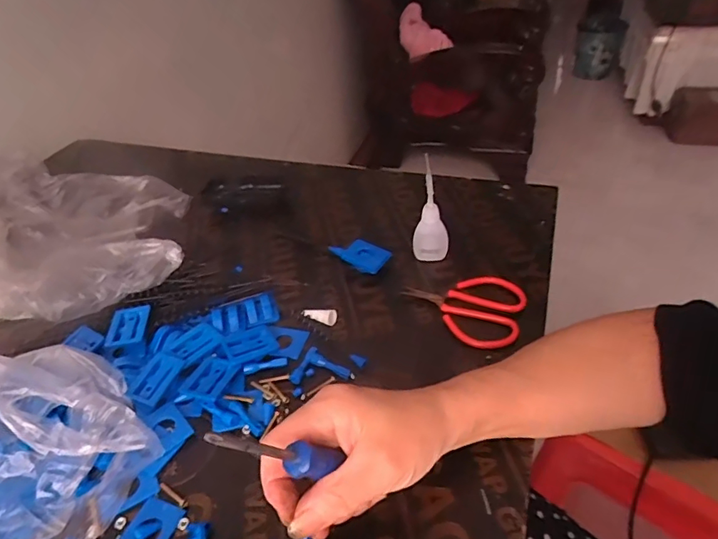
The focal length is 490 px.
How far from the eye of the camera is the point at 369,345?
0.44 meters

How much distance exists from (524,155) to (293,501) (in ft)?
5.92

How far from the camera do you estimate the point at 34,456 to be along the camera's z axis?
0.34 meters

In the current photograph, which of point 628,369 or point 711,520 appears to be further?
point 711,520

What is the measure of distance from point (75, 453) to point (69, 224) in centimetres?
32.0

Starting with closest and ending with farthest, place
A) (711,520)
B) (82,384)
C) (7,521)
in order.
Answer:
(7,521)
(82,384)
(711,520)

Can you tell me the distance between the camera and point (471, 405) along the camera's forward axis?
308mm

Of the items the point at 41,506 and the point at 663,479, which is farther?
the point at 663,479

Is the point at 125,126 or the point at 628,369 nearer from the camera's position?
the point at 628,369

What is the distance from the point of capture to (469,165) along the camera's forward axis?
2.00 meters

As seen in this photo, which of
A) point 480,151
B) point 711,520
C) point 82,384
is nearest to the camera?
point 82,384

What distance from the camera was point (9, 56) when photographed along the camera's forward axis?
5.563 ft

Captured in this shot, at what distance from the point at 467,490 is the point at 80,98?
219.9 cm

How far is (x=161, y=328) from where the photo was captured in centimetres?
45.9

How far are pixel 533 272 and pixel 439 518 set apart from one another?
26.3 cm

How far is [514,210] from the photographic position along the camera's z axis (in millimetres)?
568

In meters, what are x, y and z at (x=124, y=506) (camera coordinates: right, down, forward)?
(-0.163, 0.165, 0.343)

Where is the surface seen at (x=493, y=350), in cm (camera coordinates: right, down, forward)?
(11.7, 7.0, 42.2)

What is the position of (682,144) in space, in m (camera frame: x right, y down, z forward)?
(1.336, -0.515, 1.988)

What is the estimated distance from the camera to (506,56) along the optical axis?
66.19 inches

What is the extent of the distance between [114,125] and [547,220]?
2012 millimetres

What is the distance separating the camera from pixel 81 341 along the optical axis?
45.8 cm

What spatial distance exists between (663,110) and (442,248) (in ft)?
6.84
